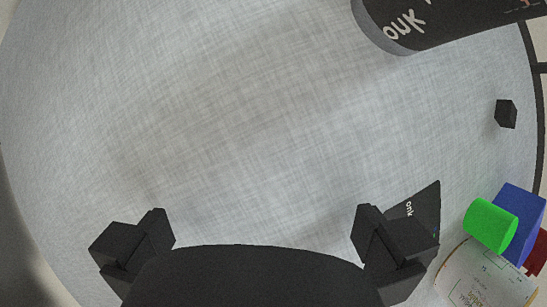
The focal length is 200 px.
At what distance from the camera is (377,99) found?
99 millimetres

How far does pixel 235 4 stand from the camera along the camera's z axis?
88 millimetres

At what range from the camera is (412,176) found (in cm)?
10.8

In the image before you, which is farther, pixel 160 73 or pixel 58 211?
pixel 58 211

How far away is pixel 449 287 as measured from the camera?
10.3cm

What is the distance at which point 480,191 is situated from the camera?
11.2cm

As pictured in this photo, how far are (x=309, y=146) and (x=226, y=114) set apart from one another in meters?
0.047

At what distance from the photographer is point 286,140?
0.103 meters

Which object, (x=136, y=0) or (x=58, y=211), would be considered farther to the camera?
(x=58, y=211)

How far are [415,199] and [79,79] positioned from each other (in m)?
0.265

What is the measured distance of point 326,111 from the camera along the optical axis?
100mm

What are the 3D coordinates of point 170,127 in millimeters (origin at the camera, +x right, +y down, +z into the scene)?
(-58, -15, 101)

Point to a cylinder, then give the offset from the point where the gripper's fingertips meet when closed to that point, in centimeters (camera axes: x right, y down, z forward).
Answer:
(479, 223), offset (18.5, 1.8, -0.7)

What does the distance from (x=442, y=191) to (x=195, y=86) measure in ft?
0.601

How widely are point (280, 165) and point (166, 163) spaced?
67 millimetres

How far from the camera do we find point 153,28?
0.089m

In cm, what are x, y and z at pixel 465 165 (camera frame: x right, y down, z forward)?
(15.5, 0.9, 10.7)
